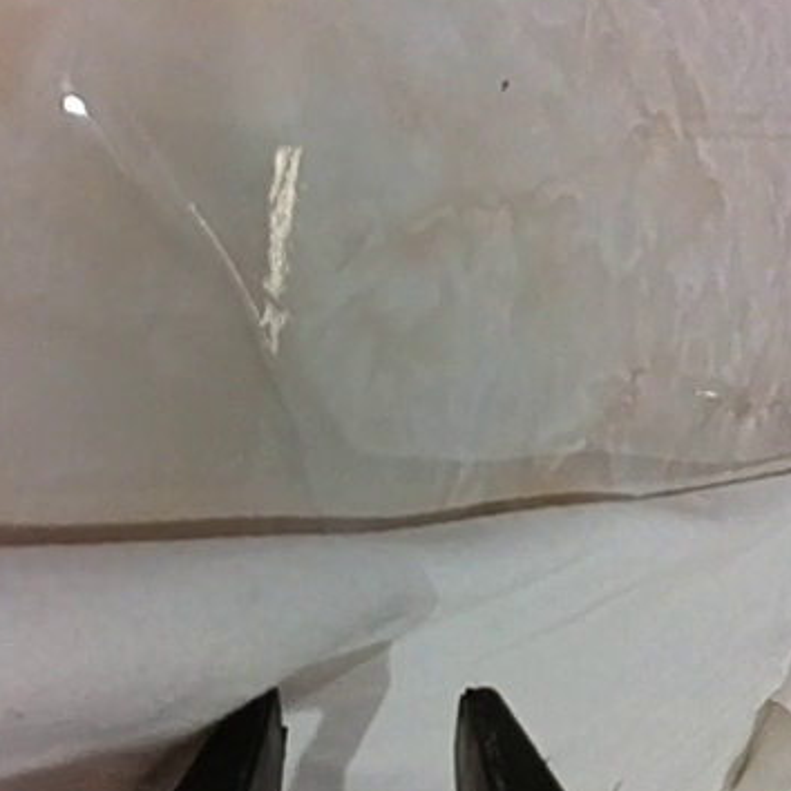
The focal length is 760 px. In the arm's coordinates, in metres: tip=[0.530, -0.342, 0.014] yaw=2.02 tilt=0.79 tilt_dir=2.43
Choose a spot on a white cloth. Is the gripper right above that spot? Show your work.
White cloth: at (640, 653)
Where the gripper would land: (318, 690)
Error right in the image ~ 0.110 m
Error up in the image ~ -0.046 m, ignoring height (the point only appears above the landing spot because of the viewpoint)
Image right, in the arm's axes = (cos(yaw), sin(yaw)) = (cos(2.02), sin(2.02)) = (-0.434, 0.901)
Image up, in the arm's axes = (-sin(yaw), cos(yaw)) = (-0.901, -0.434)
Move = error right * image right + error up * image up = 0.110 * (-0.434, 0.901) + (-0.046) * (-0.901, -0.434) = (-0.006, 0.119) m
New position = tip + move = (0.530, -0.342) + (-0.006, 0.119) = (0.524, -0.223) m
Length of the move = sqrt((-0.006)**2 + 0.119**2) = 0.119 m
Lined up (within 0.02 m)? 0.119 >= 0.02, so no
